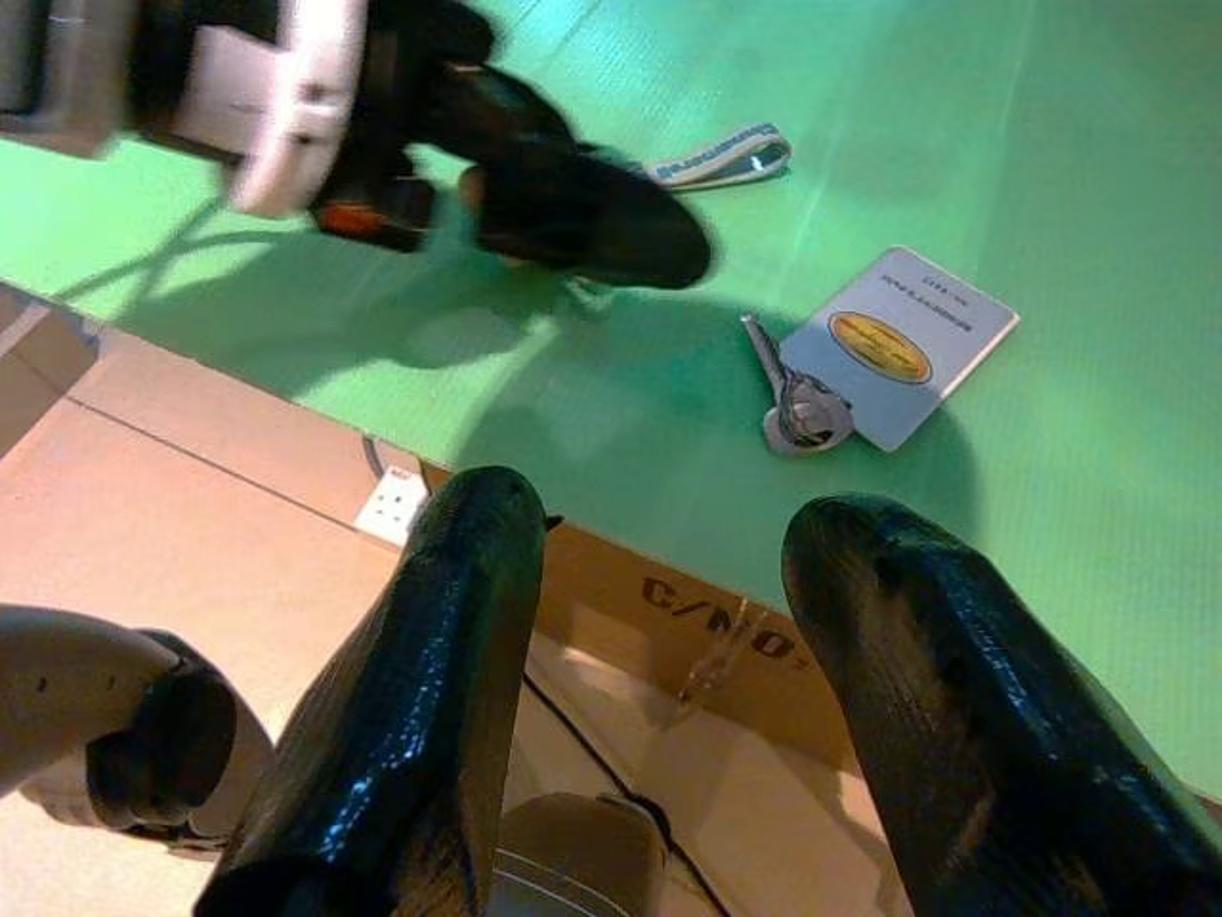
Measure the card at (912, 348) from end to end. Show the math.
True size ≈ 5.0 cm
Edges: (847, 287), (954, 389)
Size in the image = √((954 - 847)² + (389 - 287)²) = 148 px
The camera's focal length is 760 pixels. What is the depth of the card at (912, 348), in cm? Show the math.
Distance from the camera = focal length × true size / size in the image = 760 × 5.0 / 148 = 25.7 cm
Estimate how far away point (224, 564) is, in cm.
81.4
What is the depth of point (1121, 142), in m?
0.31
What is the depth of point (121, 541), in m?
0.83
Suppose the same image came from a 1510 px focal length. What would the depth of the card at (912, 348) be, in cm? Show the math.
Distance from the camera = focal length × true size / size in the image = 1510 × 5.0 / 148 = 51.0 cm
